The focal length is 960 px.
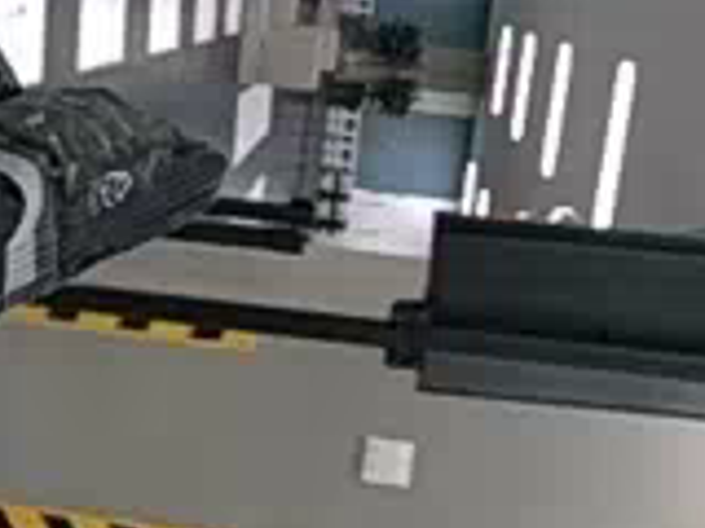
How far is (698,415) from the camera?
69.86 inches

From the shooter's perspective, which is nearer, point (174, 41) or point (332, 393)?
point (332, 393)

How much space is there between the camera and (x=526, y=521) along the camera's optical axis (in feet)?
8.162

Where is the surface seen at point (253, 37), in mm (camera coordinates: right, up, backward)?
(-699, 1607, -6606)

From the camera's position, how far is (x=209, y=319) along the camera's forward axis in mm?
1639

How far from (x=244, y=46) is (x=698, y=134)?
3.174 meters

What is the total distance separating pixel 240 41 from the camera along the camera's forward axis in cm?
626.9

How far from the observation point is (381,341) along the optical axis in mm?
1608

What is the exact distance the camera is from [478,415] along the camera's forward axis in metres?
2.422

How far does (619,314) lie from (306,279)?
1049 millimetres

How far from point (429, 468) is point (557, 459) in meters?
0.319

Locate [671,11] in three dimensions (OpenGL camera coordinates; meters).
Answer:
(1.848, 1.473, -5.451)

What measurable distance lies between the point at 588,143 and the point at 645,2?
1.347m

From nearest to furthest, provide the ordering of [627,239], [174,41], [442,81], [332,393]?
[627,239] → [332,393] → [174,41] → [442,81]

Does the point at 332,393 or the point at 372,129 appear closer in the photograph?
the point at 332,393

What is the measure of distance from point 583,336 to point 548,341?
8.6 cm

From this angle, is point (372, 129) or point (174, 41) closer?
point (174, 41)

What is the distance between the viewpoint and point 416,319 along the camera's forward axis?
1.652 m

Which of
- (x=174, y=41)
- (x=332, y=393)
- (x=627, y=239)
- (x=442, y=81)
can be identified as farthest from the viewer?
(x=442, y=81)

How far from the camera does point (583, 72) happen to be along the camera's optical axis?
293.82 inches

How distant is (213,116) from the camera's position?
5744 mm

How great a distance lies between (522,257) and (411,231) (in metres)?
10.429

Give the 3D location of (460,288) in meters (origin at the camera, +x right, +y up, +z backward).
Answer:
(0.187, -0.039, -1.675)
